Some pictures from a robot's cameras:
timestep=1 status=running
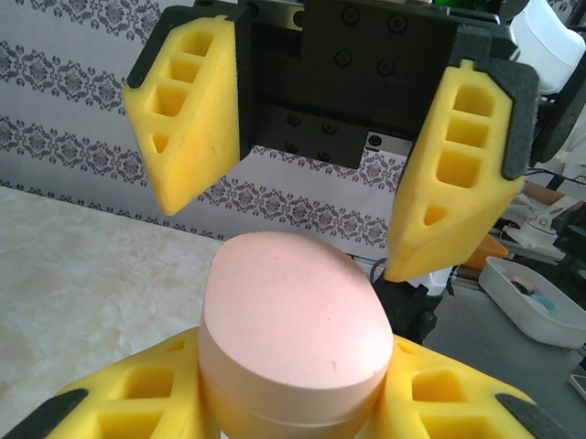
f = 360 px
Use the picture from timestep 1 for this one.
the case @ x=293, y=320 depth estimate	7.0 cm
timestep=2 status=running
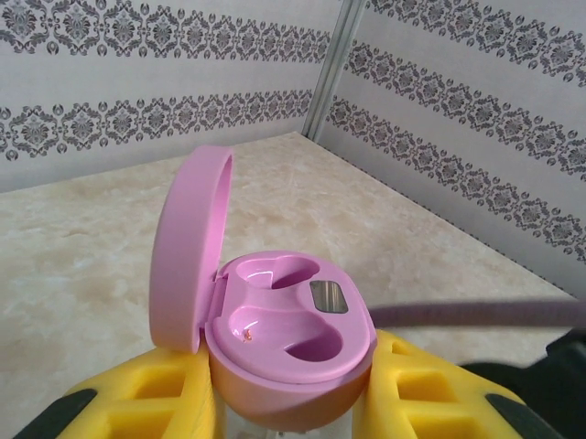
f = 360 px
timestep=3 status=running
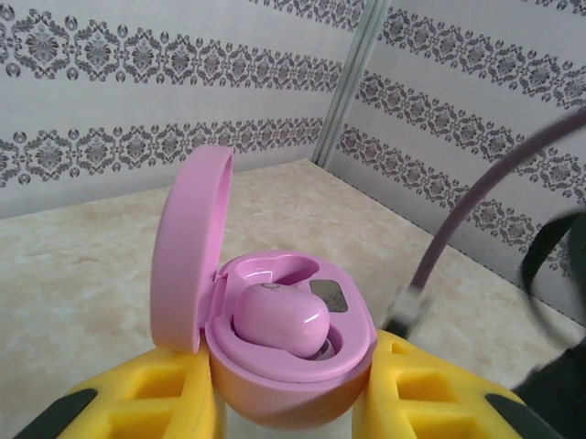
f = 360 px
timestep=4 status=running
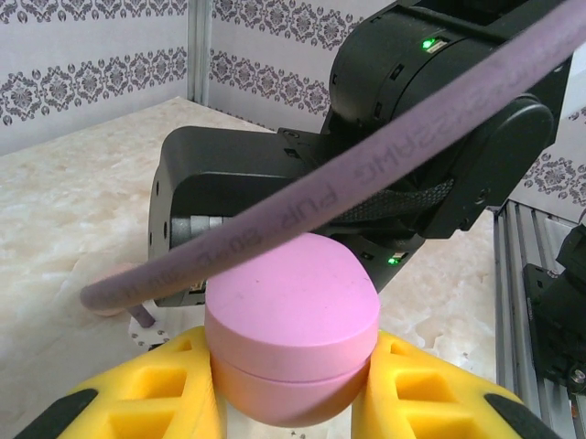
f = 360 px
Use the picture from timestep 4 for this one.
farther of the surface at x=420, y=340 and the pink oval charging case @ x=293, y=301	the surface at x=420, y=340
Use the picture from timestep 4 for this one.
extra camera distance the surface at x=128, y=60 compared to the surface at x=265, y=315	61.0 cm
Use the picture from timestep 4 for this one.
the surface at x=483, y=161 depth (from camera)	11.7 cm
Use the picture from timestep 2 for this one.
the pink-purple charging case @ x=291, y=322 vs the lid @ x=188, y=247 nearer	the lid
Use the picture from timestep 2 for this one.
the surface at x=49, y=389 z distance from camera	29.6 cm
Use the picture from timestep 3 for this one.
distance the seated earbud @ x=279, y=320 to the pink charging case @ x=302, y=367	1.0 cm
